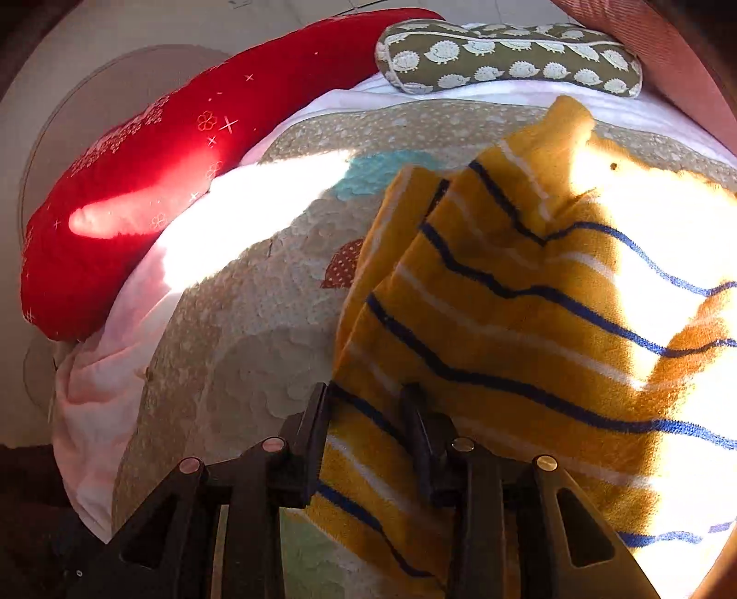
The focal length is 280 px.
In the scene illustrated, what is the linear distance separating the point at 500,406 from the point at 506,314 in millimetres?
39

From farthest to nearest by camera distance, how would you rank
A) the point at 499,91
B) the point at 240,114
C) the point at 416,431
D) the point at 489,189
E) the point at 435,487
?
the point at 240,114 → the point at 499,91 → the point at 489,189 → the point at 416,431 → the point at 435,487

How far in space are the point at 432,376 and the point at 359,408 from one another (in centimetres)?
3.3

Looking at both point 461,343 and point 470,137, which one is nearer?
point 461,343

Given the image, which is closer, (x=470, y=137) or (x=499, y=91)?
(x=470, y=137)

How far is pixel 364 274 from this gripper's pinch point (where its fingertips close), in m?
0.058

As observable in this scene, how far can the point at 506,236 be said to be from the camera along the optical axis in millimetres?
117

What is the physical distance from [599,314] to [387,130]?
0.811ft

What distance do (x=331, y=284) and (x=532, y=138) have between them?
0.148m

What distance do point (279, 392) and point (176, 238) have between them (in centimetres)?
35.8

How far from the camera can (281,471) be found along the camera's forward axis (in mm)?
69

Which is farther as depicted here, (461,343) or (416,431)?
(461,343)

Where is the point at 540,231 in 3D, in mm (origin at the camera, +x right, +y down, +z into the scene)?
(86, -41, 114)

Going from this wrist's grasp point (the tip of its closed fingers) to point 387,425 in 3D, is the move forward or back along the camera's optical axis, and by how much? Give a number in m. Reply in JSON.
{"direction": "back", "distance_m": 0.022}

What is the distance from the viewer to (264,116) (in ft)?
1.148

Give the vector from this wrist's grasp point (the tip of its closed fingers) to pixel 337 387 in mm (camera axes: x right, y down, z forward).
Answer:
(-12, -7, -13)

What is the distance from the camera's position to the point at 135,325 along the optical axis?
306 mm

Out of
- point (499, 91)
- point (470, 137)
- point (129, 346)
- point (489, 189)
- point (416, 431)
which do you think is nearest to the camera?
point (416, 431)

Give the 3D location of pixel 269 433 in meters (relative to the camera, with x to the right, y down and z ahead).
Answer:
(-0.056, 0.069, 0.151)

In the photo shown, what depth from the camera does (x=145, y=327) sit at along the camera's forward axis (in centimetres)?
26.7

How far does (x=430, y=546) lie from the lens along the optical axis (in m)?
0.080

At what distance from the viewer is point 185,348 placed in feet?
0.704

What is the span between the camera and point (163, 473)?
164mm

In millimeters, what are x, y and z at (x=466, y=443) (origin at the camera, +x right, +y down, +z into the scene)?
(30, 37, 74)

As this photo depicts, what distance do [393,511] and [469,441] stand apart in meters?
0.045

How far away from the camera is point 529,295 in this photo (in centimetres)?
10.8

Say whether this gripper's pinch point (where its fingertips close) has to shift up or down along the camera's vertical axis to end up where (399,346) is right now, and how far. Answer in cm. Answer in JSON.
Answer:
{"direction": "up", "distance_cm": 2.5}
